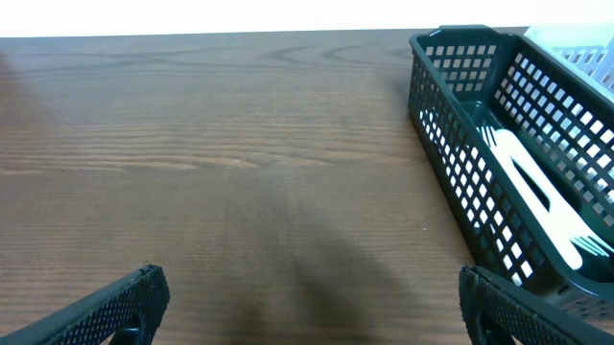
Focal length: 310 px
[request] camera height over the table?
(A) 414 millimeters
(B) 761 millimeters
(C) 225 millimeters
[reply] C
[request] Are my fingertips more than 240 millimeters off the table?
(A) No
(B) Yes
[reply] A
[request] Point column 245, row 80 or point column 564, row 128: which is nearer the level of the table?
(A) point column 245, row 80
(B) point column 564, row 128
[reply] A
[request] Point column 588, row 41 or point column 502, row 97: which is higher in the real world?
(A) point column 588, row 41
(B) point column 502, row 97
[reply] A
